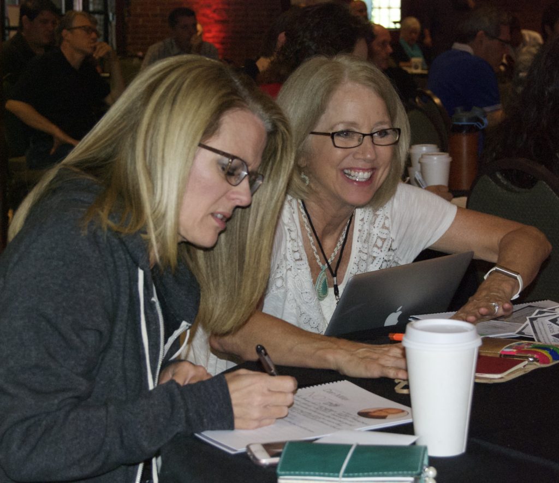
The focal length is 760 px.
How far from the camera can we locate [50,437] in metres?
1.08

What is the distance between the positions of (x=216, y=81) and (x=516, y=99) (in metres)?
1.81

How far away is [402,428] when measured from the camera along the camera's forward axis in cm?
119

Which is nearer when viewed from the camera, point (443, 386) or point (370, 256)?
point (443, 386)

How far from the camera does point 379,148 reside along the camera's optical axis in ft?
6.87

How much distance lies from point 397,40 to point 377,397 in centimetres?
1225

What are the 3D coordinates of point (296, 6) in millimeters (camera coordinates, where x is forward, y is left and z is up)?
(4113, -93, 1267)

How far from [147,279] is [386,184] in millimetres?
1100

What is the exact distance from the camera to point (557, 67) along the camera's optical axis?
267cm

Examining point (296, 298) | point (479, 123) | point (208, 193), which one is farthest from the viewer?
point (479, 123)

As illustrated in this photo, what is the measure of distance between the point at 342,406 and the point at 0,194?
7.03 feet

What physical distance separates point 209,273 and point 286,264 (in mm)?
471

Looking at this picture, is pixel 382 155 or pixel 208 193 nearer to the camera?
pixel 208 193

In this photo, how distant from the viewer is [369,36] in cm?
349

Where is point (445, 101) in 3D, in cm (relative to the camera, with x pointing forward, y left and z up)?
(525, -114, 97)

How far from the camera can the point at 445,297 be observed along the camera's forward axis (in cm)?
192

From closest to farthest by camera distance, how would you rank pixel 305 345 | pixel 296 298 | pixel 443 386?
pixel 443 386 < pixel 305 345 < pixel 296 298

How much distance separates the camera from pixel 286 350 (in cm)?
160

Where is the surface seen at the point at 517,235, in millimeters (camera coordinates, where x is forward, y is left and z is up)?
(2162, -674, 17)

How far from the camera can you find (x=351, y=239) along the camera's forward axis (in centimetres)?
223

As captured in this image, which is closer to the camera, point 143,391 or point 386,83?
point 143,391

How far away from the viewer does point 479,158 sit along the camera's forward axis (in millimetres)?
3658

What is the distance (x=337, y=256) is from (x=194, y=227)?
91cm
